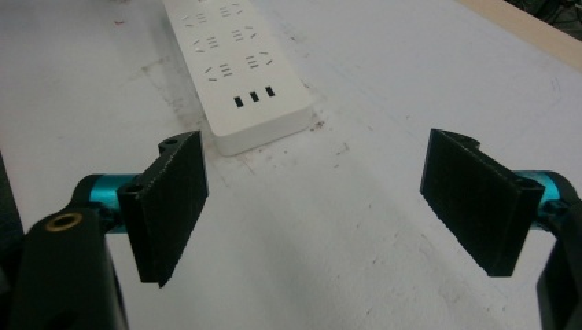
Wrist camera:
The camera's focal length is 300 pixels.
For this image, determine the depth of the spot at pixel (x=157, y=246). (Unit: millimeters) Tell me briefly.
Answer:
78 millimetres from the camera.
Can you estimate how far the spot at pixel (x=221, y=281) is from the spot at pixel (x=246, y=257), in millimeters? Answer in a sentence.
Answer:
The distance is about 22 millimetres.
Would the spot at pixel (x=287, y=84) be more than 500 millimetres from the camera in this shot?
Answer:
no
The spot at pixel (x=500, y=40) farther than the spot at pixel (x=271, y=128) by, in millimeters? Tell me briefly.
Answer:
About 84 millimetres further away.
Estimate how far from the lens the spot at pixel (x=581, y=135) is. (Unit: millimeters) Answer in a sentence.
Answer:
I'd say 264 millimetres.
